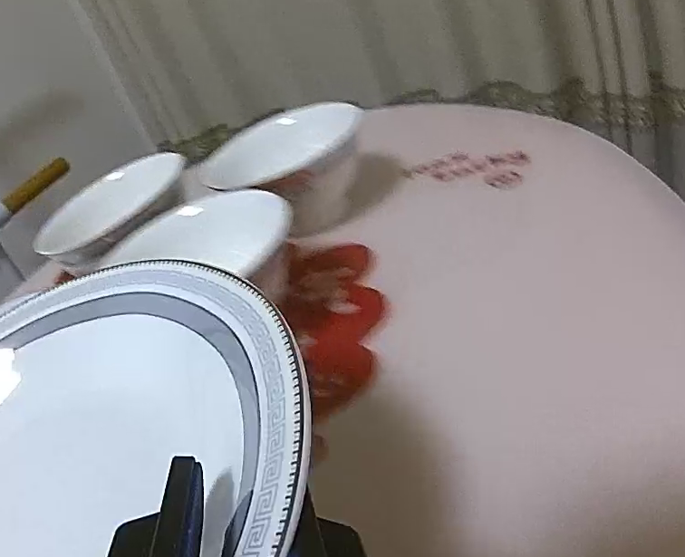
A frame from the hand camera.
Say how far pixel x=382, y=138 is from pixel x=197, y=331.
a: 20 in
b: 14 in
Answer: b: 14 in
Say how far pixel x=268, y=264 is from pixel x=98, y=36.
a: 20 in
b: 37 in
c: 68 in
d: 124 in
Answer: c: 68 in
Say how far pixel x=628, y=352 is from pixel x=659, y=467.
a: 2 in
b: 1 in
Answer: a: 2 in
